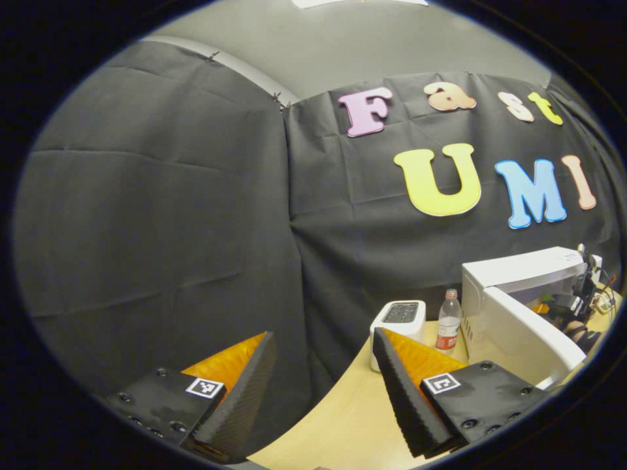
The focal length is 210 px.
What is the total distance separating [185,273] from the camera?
0.498m

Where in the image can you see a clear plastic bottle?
(449, 320)

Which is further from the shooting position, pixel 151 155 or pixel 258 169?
pixel 258 169

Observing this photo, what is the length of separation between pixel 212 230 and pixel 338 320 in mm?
689

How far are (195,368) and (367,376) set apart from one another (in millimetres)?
551

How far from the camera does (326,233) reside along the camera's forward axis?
882 millimetres

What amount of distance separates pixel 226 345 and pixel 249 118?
1.066 meters

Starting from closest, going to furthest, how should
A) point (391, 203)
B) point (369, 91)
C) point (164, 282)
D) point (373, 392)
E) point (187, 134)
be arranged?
point (373, 392) → point (164, 282) → point (187, 134) → point (391, 203) → point (369, 91)

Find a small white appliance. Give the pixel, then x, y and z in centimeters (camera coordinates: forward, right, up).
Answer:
[400, 319], at (46.8, 22.3, -24.9)

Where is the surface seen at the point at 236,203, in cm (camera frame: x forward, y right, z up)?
(70.3, -27.4, 12.9)

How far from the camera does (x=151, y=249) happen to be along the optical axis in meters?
0.431

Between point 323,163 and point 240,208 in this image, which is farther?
point 323,163

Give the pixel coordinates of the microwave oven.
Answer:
[521,271]

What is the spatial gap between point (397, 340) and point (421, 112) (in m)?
1.086

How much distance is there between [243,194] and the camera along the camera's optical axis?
735 mm

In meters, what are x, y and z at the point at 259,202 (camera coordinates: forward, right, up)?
(0.791, -0.211, 0.144)

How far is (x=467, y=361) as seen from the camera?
13.82 inches

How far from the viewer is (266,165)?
34.03 inches

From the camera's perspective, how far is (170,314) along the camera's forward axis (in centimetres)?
42.4

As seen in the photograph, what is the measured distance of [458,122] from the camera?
2.138ft
